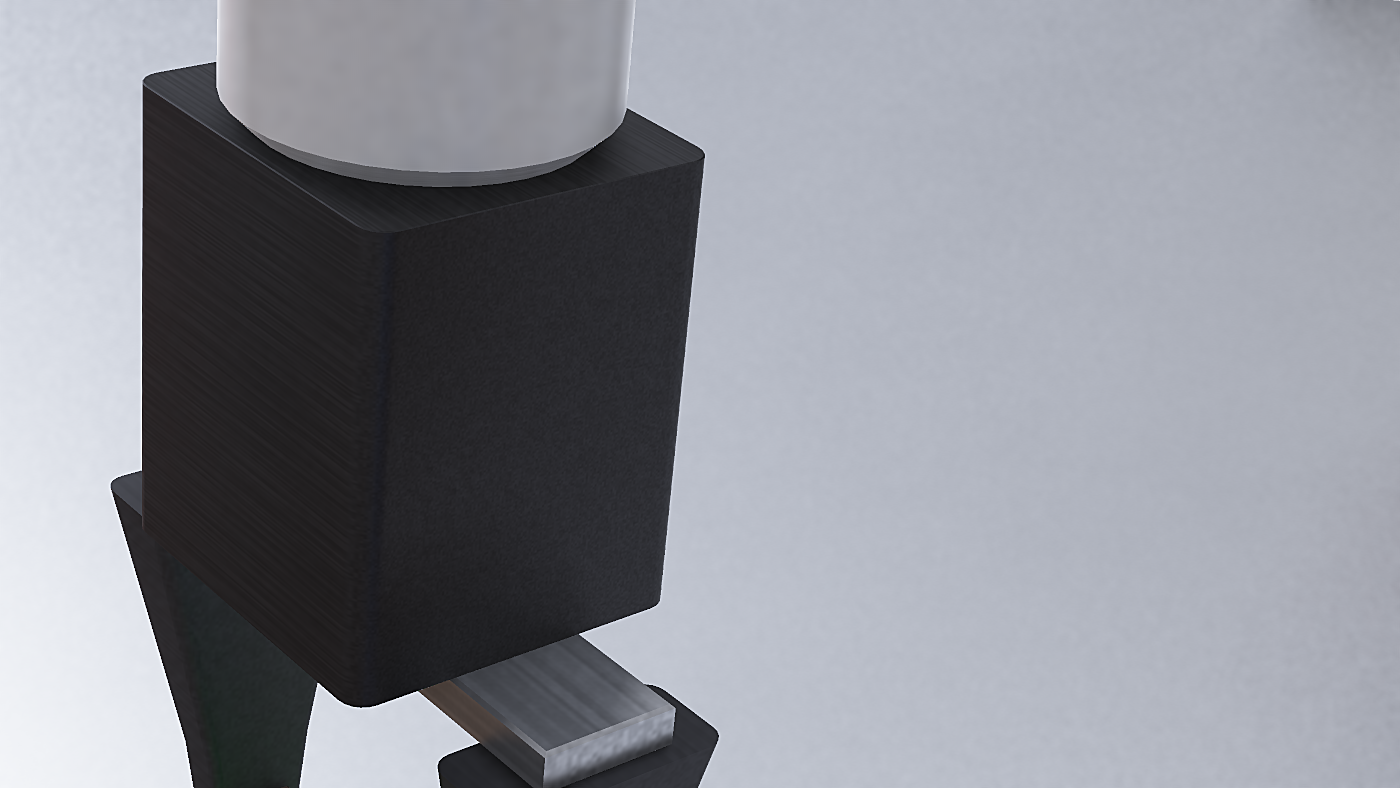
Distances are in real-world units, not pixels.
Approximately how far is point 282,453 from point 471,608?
28mm

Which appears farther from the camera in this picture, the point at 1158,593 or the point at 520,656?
the point at 1158,593

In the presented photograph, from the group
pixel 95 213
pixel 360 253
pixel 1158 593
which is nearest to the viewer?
pixel 360 253

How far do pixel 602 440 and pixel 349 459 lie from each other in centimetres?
3.4

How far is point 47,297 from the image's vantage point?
0.852 metres

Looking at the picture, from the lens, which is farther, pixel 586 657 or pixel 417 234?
pixel 586 657

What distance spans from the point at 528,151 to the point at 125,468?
19.56 inches

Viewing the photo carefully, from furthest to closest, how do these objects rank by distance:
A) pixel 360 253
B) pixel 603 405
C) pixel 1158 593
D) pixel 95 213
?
pixel 95 213, pixel 1158 593, pixel 603 405, pixel 360 253

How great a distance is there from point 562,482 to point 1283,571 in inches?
17.13

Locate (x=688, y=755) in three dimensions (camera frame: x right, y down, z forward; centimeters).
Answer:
(-0.1, 4.2, 32.2)

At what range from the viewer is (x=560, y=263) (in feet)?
0.999

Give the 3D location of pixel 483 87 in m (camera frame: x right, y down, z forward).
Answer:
(-0.023, -0.032, 0.291)

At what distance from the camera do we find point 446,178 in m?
0.296

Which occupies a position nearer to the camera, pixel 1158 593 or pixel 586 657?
pixel 586 657

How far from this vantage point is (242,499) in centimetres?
32.1

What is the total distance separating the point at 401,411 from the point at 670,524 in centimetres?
44.7

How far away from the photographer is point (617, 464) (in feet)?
1.062

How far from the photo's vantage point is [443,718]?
0.676 m

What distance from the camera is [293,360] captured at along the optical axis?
304mm

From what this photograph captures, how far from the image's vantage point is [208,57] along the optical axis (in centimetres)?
99.3

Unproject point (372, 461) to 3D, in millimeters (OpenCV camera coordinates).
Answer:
(-35, 7, 299)

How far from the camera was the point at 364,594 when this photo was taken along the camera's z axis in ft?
1.007

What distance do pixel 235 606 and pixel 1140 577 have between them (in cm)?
42.5
